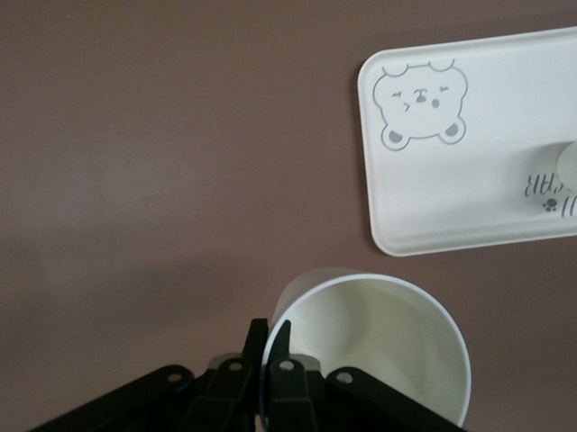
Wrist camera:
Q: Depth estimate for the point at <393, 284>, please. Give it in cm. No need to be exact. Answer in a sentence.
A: The distance between the lens and the point at <393, 284> is 16 centimetres.
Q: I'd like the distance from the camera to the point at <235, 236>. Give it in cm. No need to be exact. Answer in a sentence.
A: The point at <235, 236> sits 40 centimetres from the camera.
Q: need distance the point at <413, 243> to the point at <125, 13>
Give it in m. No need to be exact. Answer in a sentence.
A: Taking depth into account, the point at <413, 243> and the point at <125, 13> are 0.40 metres apart.
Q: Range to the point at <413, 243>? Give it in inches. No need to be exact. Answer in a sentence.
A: Along the camera's viewing axis, the point at <413, 243> is 16 inches out.
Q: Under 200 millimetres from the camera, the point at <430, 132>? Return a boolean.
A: False
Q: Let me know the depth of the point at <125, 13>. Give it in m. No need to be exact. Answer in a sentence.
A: The range from the camera to the point at <125, 13> is 0.37 metres.
